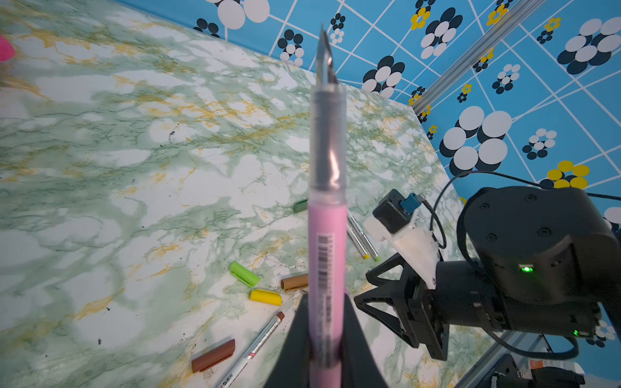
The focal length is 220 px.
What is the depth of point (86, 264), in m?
0.22
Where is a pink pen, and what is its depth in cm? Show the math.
Location: (328, 267)
Endpoints: (308, 207), (347, 207)
Size in pixels = 347 - 308 = 39 px
Actual size ≈ 1.1 cm
Depth = focal length * actual size / size in pixels = 220 * 1.1 / 39 = 6.2 cm
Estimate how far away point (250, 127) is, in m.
0.41
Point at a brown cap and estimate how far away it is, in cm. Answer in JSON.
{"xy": [223, 352], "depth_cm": 23.4}
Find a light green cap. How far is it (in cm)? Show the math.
Location: (238, 270)
Endpoints: (229, 265), (256, 283)
Size in pixels = sqrt((256 - 229)^2 + (283 - 265)^2) = 32 px
Actual size ≈ 4.1 cm
Depth = focal length * actual size / size in pixels = 220 * 4.1 / 32 = 28.2 cm
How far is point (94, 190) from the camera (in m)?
0.25
